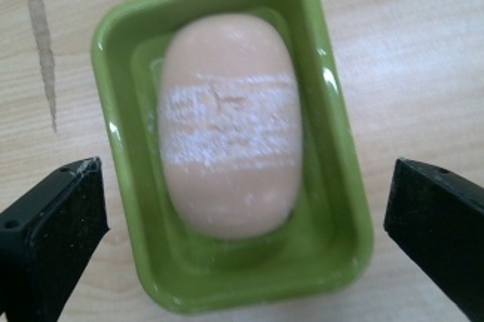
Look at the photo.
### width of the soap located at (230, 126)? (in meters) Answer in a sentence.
The soap located at (230, 126) is approximately 0.054 meters in width.

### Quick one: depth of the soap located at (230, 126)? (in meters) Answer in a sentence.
The depth of the soap located at (230, 126) is 0.118 meters.

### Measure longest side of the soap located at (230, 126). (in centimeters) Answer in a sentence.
In the real world, the longest dimension of the soap located at (230, 126) is about 8.8 centimeters.

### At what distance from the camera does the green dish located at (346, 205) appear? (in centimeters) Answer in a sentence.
The camera sees the green dish located at (346, 205) at a depth of 12.2 centimeters.

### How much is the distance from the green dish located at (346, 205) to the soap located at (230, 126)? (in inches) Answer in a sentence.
In the real scene, the green dish located at (346, 205) and the soap located at (230, 126) are separated by 2.1 inches, point to point.

